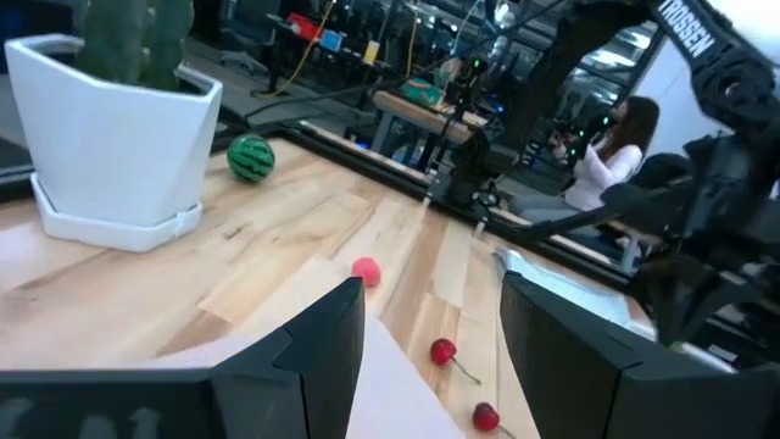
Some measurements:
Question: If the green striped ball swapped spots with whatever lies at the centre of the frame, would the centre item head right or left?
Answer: Left

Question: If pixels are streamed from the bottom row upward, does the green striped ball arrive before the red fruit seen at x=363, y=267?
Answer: No

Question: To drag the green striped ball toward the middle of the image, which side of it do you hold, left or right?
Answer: Right

